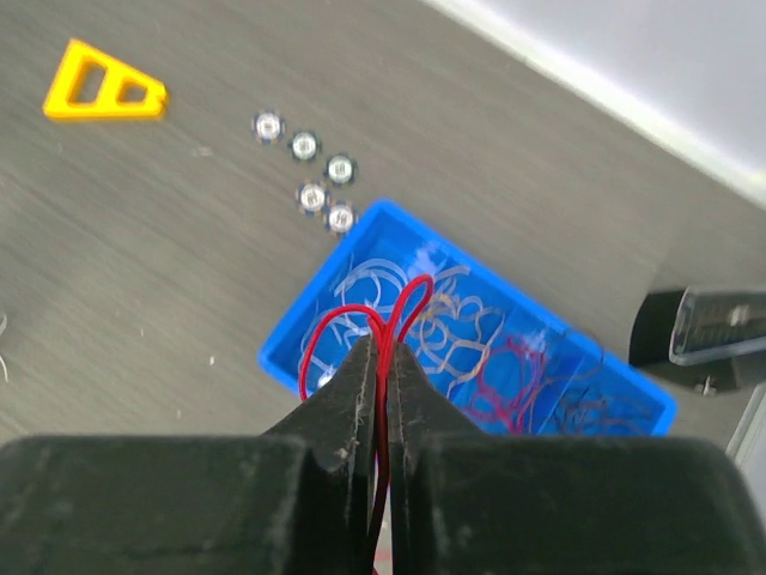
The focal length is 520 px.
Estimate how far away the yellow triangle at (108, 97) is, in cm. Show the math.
Physical span ≈ 12.7 cm
Edge pixels: (55, 75), (158, 118)
Apparent span = √((158 - 55)² + (118 - 75)²) = 112 px
Depth = focal length × physical span / apparent span = 520 × 12.7 / 112 = 59.0 cm
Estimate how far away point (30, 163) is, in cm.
58.1
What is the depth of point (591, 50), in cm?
62.1
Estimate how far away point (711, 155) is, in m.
0.63
